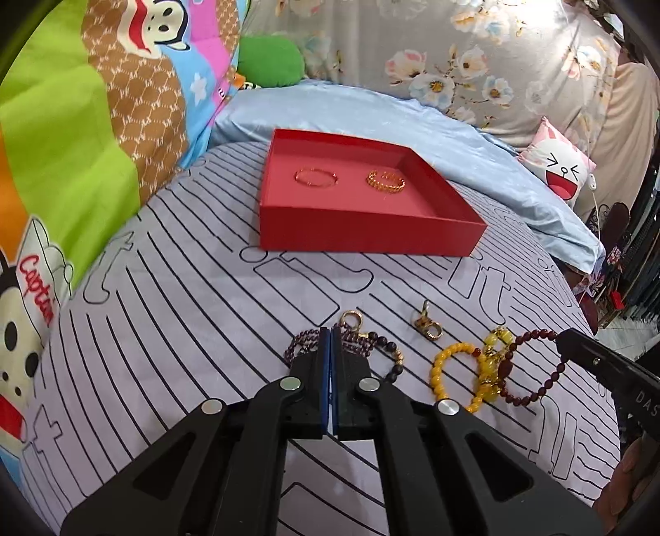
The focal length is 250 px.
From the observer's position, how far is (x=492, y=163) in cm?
61.0

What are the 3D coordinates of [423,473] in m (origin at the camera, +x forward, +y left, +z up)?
(0.040, -0.021, -0.047)

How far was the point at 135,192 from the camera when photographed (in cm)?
23.4

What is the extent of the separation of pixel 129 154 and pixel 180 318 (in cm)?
22.6

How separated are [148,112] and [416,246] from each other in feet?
1.274

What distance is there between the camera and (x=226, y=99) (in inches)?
19.32

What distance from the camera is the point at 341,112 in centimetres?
57.2

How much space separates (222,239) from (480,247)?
32.1cm

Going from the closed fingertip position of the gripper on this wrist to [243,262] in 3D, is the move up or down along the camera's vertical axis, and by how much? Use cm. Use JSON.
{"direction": "up", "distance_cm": 4.0}

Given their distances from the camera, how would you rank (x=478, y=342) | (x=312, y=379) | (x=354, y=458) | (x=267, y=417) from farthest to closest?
1. (x=478, y=342)
2. (x=354, y=458)
3. (x=312, y=379)
4. (x=267, y=417)

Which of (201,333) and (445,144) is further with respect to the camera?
(445,144)

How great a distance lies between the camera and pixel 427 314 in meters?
0.210

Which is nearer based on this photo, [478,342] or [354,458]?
[354,458]

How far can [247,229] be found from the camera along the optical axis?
0.808 feet

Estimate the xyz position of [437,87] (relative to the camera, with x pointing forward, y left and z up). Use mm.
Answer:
(906, -512, 862)

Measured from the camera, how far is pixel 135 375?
0.409 feet

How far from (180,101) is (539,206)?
2.639 ft

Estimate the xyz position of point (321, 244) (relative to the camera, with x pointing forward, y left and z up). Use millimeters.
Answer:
(233, 7, 21)

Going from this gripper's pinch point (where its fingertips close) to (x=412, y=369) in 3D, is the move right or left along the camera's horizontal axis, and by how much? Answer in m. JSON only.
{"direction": "right", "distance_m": 0.062}

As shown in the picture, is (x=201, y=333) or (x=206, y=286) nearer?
(x=201, y=333)

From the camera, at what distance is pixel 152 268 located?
0.187 meters

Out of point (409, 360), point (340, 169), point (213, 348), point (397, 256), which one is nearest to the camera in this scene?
point (213, 348)

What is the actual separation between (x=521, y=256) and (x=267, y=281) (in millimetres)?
373

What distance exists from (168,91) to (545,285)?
0.628m

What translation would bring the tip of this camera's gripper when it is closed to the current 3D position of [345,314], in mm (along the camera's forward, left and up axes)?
(66, -12, -2)

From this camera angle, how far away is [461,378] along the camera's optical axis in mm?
171

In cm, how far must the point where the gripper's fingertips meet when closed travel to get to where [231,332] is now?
8.0
